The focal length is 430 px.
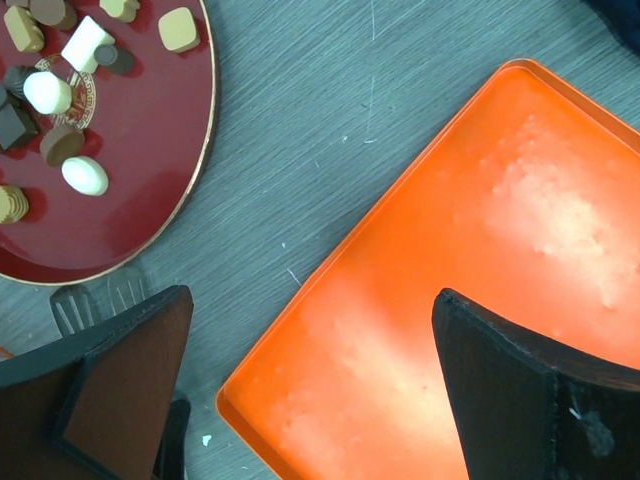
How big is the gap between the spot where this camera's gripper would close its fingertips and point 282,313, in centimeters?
17.0

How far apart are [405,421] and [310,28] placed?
28.4cm

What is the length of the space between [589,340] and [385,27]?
244mm

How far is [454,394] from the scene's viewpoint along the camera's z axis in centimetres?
12.6

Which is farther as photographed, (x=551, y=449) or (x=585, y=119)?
(x=585, y=119)

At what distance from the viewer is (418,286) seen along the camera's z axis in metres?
0.297

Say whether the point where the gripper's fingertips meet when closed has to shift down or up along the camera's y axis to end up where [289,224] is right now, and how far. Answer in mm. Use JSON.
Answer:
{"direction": "up", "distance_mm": 31}

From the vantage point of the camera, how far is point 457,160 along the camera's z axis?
0.285 m

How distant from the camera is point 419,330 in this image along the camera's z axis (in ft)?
0.979

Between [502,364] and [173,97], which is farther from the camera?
[173,97]

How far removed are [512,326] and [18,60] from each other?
0.422 m

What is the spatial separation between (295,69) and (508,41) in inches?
5.52

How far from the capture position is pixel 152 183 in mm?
334

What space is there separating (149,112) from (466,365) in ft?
0.997

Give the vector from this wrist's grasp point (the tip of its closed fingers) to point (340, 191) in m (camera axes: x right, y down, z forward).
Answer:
(0.018, -0.054, 0.156)

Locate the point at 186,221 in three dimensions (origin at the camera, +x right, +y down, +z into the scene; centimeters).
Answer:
(-10.3, -1.4, 33.4)

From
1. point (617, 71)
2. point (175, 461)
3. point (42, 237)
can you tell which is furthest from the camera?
point (42, 237)

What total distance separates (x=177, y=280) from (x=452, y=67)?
0.252 m

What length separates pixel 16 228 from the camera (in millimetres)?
367

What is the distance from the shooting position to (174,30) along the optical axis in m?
0.309

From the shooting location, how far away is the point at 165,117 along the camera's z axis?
0.328 m

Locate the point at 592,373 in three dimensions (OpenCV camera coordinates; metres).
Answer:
(0.048, 0.023, 0.075)

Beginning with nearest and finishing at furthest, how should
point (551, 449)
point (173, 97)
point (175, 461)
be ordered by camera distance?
point (551, 449)
point (175, 461)
point (173, 97)

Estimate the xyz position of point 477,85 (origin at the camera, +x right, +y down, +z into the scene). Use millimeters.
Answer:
(101, -100, 279)

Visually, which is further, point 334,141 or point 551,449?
point 334,141

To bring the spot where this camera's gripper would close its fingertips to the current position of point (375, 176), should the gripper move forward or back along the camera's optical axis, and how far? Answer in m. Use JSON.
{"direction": "forward", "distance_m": 0.149}

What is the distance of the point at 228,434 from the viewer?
0.338m
